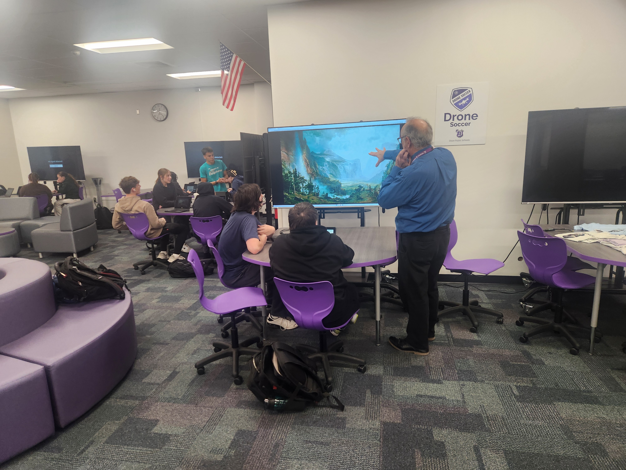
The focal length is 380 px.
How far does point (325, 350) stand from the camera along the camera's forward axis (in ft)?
8.80

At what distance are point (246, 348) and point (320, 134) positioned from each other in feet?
7.18

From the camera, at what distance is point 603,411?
2.14 meters

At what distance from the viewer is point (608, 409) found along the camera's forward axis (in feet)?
7.09

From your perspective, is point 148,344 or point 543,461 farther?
point 148,344

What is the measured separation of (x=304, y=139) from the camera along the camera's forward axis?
3.83 m

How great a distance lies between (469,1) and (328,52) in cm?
146

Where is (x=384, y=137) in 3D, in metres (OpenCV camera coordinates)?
(0.71, -0.97, 3.74)

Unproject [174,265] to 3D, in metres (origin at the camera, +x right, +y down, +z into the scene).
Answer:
(-1.77, 0.39, 4.84)

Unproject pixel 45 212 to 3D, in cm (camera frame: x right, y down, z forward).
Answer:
(-520, -43, 734)

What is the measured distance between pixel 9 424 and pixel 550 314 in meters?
3.98

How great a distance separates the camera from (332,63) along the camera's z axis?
13.4 ft

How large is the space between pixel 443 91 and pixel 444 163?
1727mm

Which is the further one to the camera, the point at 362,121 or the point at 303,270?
the point at 362,121

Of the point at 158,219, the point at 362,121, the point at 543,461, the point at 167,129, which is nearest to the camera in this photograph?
the point at 543,461

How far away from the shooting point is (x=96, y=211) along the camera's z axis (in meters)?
8.06

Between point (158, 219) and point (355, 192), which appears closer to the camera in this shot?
point (355, 192)

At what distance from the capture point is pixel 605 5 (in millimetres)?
3564

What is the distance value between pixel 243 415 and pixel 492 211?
3299 mm

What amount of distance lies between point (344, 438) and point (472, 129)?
3.30 meters

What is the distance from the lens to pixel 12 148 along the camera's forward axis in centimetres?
940

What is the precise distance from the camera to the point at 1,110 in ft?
30.1

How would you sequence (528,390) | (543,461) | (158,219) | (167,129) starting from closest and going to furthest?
1. (543,461)
2. (528,390)
3. (158,219)
4. (167,129)
